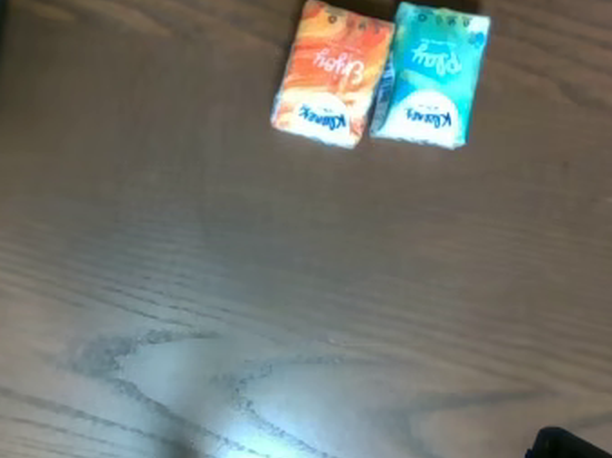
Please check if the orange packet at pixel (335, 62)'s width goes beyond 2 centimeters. Yes.
